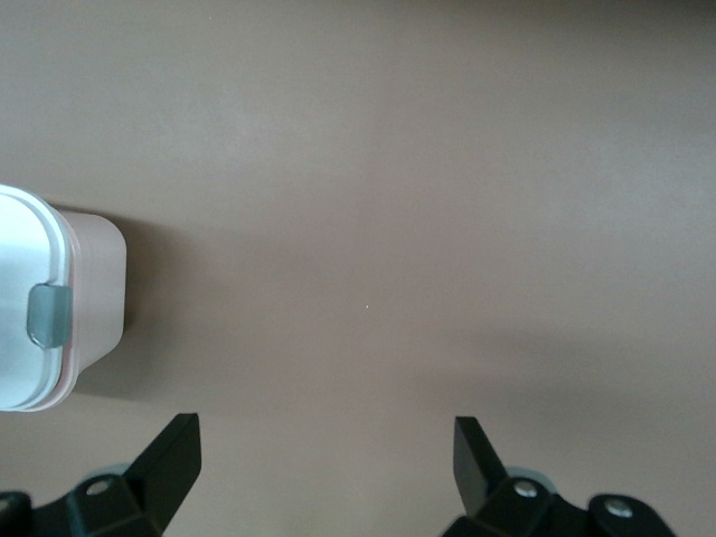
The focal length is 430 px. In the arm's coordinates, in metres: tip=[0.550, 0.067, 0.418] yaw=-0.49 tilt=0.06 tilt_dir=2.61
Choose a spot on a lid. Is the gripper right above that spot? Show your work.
Lid: pixel (36, 293)
Going straight down, the gripper lands at: (369, 279)
Error right in the picture: about -0.334 m
Error up in the picture: about 0.009 m (measured parallel to the ground, though from here the point appears below the landing spot)
Picture right, in the arm's axes = (cos(yaw), sin(yaw)) = (cos(-0.49), sin(-0.49)) = (0.882, -0.471)
Picture up, in the arm's axes = (-sin(yaw), cos(yaw)) = (0.471, 0.882)
Move = error right * picture right + error up * picture up = -0.334 * (0.882, -0.471) + 0.009 * (0.471, 0.882) = (-0.290, 0.165) m
Target = tip + move = (0.550, 0.067) + (-0.290, 0.165) = (0.260, 0.232) m
Length of the move = sqrt((-0.290)^2 + 0.165^2) = 0.334 m
Lined up (within 0.02 m)? 0.334 >= 0.02, so no
